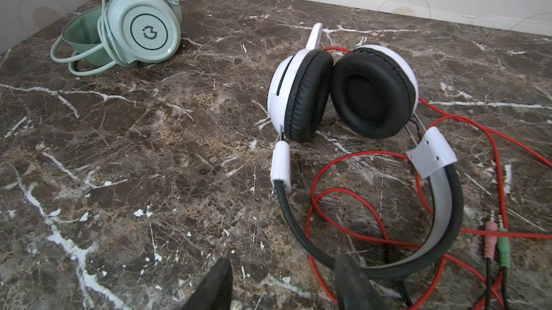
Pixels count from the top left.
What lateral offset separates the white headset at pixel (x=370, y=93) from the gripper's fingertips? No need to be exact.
Right by 9 cm.
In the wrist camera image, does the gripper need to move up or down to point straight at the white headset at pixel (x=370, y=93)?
Up.
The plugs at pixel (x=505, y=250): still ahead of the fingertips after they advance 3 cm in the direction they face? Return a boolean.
True
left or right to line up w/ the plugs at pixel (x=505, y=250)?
Right.
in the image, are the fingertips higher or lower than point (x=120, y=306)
Higher.
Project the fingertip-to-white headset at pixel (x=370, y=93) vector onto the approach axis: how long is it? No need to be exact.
16 cm.
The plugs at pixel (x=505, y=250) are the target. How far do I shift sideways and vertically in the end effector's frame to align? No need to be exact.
Right by 20 cm / down by 8 cm.
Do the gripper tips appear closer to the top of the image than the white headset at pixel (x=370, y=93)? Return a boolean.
False.
